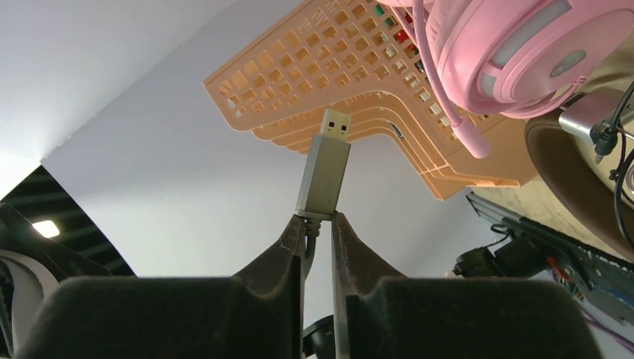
**Question:** Counting objects from the left edge of the photo, would the pink headset be counted before the silver USB plug?
**Answer:** no

**Question:** To move the silver USB plug onto the spot of the pink headset by the shortest path, which way does it go in the image, right or left?
**Answer:** right

